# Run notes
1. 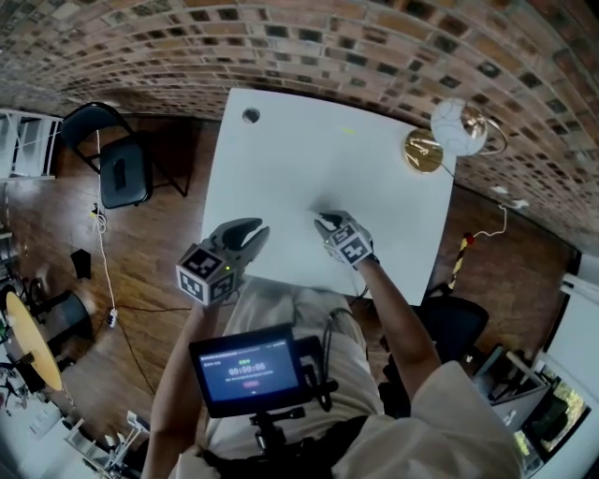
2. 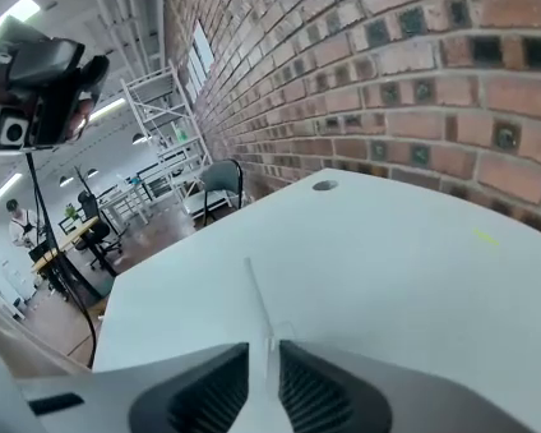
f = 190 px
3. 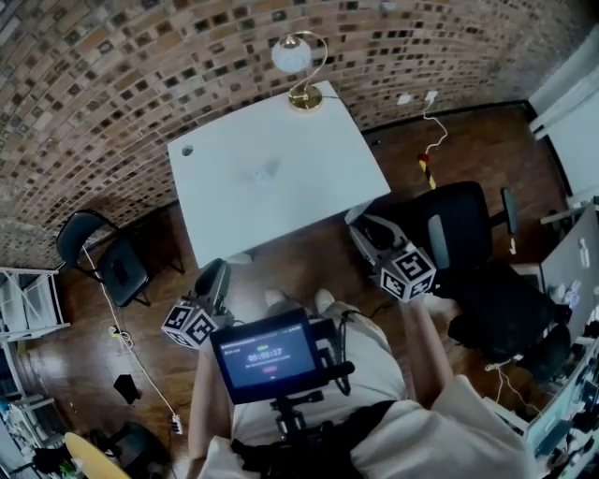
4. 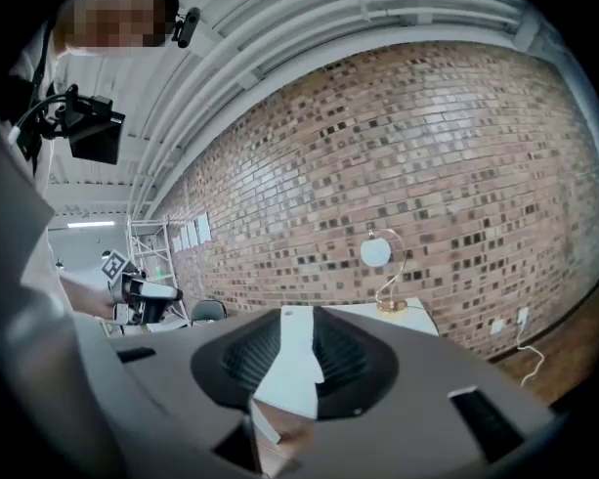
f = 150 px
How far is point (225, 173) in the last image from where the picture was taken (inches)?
46.9
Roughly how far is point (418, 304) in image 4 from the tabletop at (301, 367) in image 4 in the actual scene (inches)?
23.8
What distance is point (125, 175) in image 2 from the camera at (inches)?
163.0
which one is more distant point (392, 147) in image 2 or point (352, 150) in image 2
point (352, 150) in image 2
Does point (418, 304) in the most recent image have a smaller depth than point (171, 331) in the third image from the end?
No
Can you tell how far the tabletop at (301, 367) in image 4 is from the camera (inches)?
16.7
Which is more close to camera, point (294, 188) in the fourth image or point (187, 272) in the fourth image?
point (294, 188) in the fourth image
